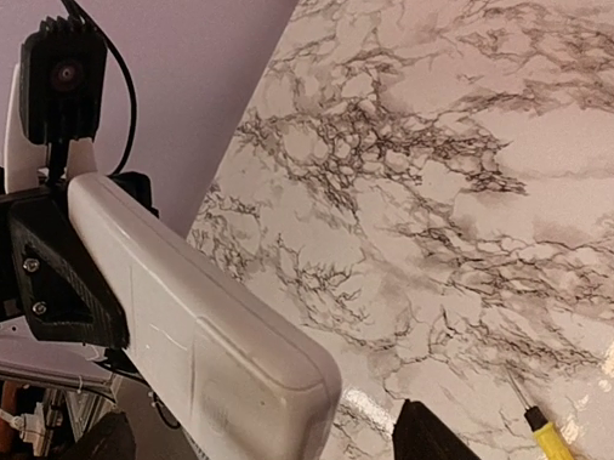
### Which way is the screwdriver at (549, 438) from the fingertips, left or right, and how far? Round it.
right 9 inches

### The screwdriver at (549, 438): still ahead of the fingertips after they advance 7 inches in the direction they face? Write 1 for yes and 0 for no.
0

